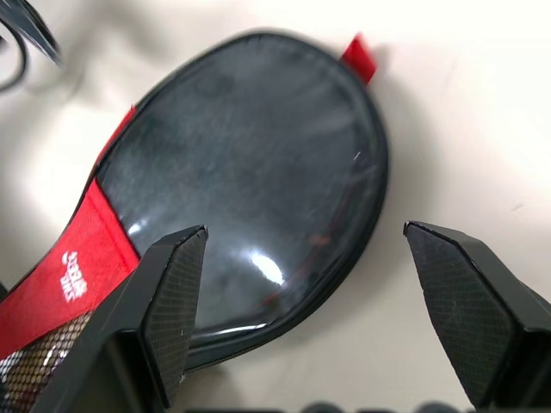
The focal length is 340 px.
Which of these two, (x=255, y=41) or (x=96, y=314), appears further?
(x=255, y=41)

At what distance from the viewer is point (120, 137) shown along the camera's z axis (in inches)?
8.14

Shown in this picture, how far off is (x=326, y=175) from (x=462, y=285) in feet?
0.28

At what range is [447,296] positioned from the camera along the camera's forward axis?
0.08 meters

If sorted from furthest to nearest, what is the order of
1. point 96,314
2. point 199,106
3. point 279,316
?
point 199,106 > point 279,316 > point 96,314

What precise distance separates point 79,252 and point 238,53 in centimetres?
14.2

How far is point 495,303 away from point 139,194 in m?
0.17

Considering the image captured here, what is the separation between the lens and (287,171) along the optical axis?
0.16 metres

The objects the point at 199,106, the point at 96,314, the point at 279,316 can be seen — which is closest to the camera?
the point at 96,314

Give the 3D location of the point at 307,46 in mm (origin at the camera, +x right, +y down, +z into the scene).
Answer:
(19, -82, 174)

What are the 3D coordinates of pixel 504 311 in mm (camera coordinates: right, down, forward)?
(43, 20, 62)

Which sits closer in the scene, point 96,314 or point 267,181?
point 96,314

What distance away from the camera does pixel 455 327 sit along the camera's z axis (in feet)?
0.26

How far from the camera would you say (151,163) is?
19.2cm

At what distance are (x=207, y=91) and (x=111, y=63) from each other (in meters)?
0.14

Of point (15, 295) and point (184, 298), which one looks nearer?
point (184, 298)

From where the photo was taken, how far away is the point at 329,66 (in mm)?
166

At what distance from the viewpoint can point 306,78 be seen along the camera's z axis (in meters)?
0.17

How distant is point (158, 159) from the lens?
191mm

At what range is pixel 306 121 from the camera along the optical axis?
163 mm

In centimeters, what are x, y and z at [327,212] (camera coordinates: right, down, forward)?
(2.4, 0.3, 14.5)

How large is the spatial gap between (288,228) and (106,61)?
0.23 metres

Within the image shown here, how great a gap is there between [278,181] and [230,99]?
0.06 m
